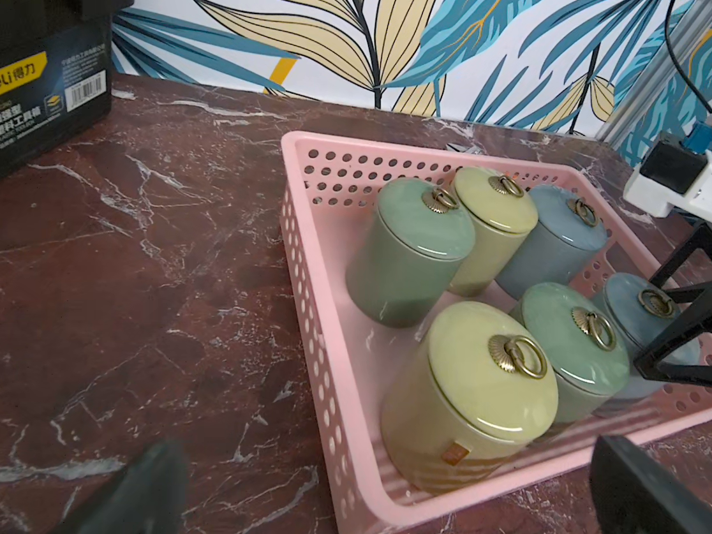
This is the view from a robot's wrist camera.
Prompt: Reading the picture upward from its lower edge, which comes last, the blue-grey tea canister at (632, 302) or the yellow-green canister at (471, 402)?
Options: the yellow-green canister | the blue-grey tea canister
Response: the blue-grey tea canister

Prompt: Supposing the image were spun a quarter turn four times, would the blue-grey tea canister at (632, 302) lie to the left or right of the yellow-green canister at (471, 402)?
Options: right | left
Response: right

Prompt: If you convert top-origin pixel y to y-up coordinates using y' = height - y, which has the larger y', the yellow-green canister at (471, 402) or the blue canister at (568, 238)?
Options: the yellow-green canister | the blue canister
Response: the blue canister

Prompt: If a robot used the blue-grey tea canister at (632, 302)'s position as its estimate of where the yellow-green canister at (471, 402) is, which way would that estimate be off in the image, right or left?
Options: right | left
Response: right

